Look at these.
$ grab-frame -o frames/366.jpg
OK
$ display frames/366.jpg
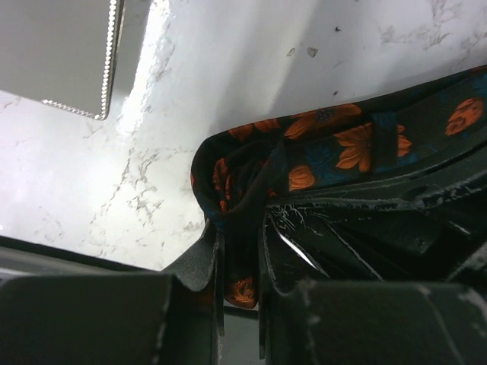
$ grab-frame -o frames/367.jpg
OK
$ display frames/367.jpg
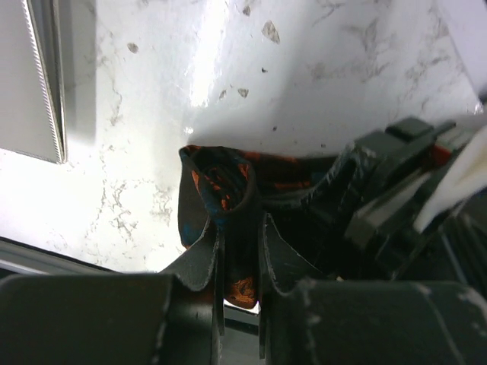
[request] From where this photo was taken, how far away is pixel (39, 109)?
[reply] About 14.9 cm
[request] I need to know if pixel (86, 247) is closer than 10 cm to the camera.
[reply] No
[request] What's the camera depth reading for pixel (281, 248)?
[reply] About 9.7 cm
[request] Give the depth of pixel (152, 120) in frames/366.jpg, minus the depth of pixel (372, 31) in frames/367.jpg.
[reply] 2.6 cm
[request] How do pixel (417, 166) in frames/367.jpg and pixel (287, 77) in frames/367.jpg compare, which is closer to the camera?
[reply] Pixel (417, 166) in frames/367.jpg
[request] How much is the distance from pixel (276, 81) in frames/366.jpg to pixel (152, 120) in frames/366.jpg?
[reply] About 7.4 cm
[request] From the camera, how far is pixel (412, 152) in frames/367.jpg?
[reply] About 9.4 cm
